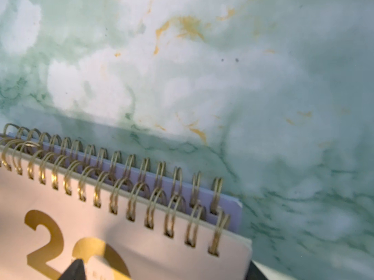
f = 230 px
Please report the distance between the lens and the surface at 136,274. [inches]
3.6

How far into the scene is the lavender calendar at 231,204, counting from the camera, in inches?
4.1

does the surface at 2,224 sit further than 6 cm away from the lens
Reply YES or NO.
YES

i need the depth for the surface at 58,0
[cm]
11.3

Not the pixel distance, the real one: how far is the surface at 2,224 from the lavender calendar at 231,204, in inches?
4.9

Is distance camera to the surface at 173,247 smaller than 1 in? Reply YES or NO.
NO

